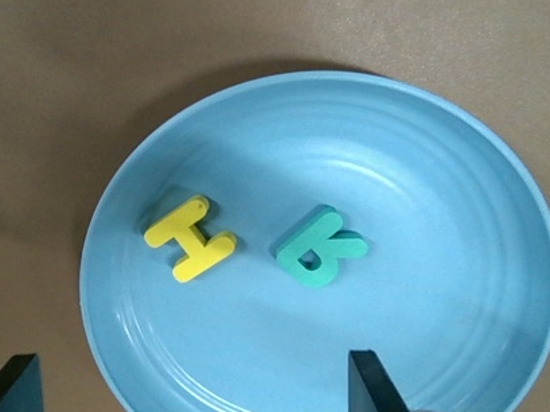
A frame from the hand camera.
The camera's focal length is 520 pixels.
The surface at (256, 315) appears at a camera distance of 0.245 m.
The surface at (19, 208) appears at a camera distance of 0.228 m.
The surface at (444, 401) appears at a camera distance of 0.252 m.
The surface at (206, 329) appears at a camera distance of 0.247 m.
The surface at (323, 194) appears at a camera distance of 0.225 m.
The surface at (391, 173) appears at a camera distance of 0.221 m.
